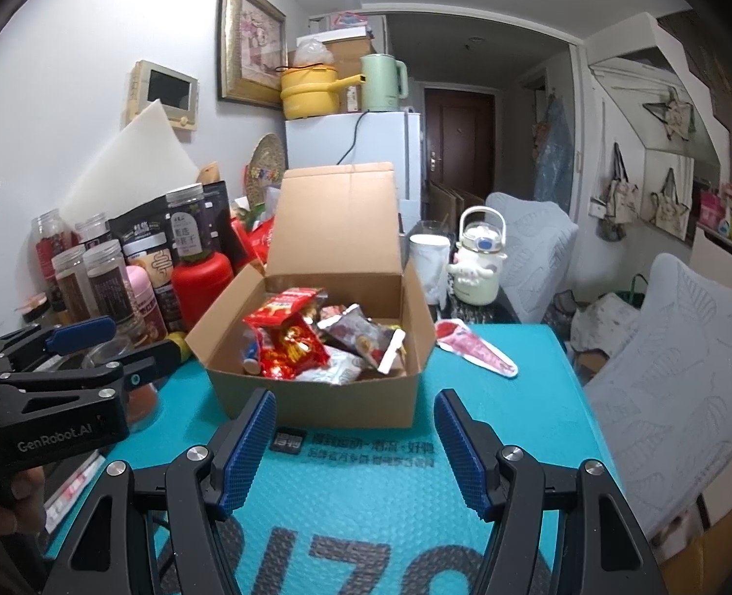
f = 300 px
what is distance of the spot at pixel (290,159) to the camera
Roughly 106.0 cm from the viewpoint.

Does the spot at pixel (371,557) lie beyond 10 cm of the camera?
Yes.

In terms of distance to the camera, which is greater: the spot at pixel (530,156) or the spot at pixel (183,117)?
It would be the spot at pixel (530,156).

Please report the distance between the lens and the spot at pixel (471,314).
Close to 56.3 cm.

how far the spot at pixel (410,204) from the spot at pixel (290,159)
About 55.1 cm, straight-line.

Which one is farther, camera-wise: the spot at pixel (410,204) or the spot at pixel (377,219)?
I'd go with the spot at pixel (410,204).

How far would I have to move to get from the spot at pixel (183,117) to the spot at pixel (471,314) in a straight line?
Best guess: 80.3 cm.

